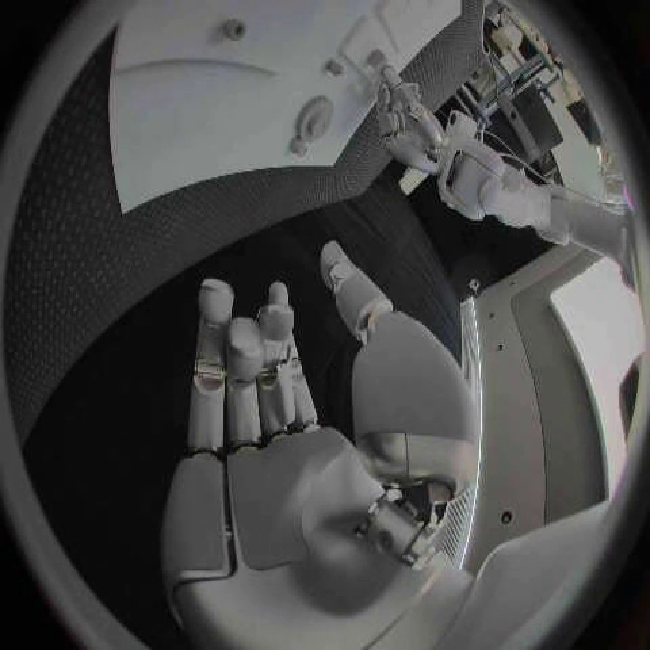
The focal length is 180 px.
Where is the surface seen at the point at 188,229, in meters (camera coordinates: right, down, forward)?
(-0.179, -0.104, 0.199)

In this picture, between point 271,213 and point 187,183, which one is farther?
point 271,213

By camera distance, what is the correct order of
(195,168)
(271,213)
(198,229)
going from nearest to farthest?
(195,168) → (198,229) → (271,213)

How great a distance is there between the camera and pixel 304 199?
41.1cm

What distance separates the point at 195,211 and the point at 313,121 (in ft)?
0.598

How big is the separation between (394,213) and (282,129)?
2.317 meters

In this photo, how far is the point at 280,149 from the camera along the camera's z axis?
0.213 m

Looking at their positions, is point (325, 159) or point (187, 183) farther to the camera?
point (325, 159)

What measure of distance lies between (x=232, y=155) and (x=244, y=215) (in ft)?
0.408

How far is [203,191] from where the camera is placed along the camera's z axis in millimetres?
174

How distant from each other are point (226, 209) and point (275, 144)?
0.345ft

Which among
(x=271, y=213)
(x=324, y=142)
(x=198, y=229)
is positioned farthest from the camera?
(x=271, y=213)

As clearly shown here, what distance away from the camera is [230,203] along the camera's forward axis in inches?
9.14

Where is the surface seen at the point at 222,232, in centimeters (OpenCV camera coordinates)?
(-16.3, -12.4, 26.8)

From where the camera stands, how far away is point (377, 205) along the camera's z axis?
1.850 metres

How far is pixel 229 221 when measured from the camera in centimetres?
26.1

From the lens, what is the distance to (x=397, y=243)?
1.995m

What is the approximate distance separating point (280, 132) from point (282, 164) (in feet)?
0.196

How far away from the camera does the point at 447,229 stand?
2351 millimetres

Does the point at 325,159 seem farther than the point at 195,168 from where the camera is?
Yes

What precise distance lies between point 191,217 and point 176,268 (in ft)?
0.271

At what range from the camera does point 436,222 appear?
2376 millimetres

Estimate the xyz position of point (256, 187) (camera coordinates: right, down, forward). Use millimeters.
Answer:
(-99, -173, 248)
